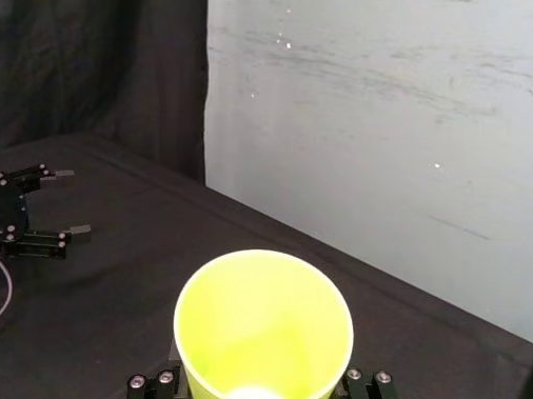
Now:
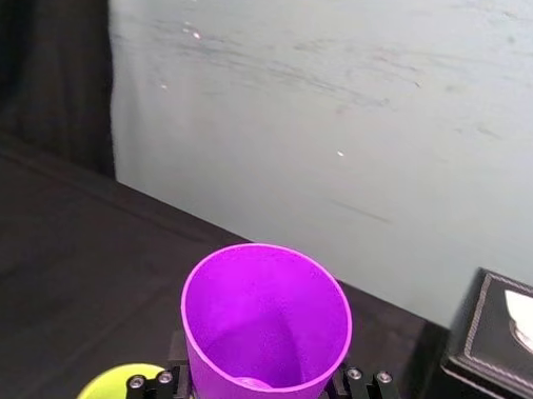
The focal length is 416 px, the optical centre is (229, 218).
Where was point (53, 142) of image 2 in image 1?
[146, 148]
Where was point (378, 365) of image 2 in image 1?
[484, 389]
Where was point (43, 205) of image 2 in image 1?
[142, 207]
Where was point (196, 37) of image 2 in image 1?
[288, 47]
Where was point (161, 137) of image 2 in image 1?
[248, 145]
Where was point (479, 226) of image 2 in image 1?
out of view
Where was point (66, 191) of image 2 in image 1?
[162, 194]
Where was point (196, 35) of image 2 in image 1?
[288, 45]
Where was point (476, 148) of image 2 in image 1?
out of view
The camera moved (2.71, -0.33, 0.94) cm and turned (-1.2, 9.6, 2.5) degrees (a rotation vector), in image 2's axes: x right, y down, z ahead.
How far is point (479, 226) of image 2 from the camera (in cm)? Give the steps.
Same point in image 1: out of view, so can't triangulate
Depth by eye: about 60.5 cm
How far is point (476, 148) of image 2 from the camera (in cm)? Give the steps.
Same point in image 1: out of view, so can't triangulate
Depth by eye: about 56.8 cm
